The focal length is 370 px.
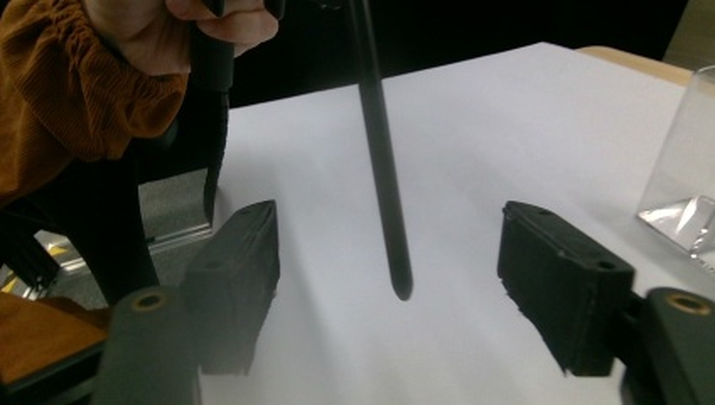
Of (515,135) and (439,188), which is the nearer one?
(439,188)

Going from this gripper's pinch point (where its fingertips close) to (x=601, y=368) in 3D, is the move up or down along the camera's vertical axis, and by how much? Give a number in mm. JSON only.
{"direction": "down", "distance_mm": 27}

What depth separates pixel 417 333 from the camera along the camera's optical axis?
206mm

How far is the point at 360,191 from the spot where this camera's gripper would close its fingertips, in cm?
20.9

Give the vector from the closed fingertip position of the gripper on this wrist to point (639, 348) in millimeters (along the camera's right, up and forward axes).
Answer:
(40, -19, -49)

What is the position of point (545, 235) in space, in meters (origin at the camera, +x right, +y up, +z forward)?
(0.042, -0.008, 0.081)

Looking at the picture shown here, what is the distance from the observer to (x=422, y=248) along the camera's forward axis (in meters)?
0.26

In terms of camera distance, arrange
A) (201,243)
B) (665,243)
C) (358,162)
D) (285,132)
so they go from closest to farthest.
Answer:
(665,243), (358,162), (285,132), (201,243)

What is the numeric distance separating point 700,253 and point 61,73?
396 millimetres

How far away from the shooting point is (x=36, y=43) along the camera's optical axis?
0.21m

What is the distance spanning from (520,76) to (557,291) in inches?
18.38

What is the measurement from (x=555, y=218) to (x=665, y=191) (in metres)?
0.20

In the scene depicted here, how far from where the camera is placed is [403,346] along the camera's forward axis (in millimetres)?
200

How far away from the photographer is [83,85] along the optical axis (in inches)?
8.60

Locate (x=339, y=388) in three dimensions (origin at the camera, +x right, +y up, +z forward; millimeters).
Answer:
(-9, -96, 187)

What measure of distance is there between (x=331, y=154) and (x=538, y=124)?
0.700 ft

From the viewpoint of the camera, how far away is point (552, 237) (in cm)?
8.0

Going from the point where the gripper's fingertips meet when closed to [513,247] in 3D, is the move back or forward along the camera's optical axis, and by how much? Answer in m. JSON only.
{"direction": "back", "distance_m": 0.019}

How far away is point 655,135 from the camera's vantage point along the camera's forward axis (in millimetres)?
326

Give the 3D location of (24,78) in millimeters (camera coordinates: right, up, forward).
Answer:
(-195, 72, 213)

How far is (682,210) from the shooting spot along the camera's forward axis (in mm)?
218

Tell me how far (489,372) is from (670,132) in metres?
0.17

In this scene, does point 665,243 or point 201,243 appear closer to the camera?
point 665,243

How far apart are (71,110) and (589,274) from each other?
285 millimetres

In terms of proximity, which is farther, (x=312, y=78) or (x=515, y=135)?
(x=312, y=78)

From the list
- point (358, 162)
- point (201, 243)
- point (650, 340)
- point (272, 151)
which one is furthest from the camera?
point (201, 243)

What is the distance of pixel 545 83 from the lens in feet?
1.46
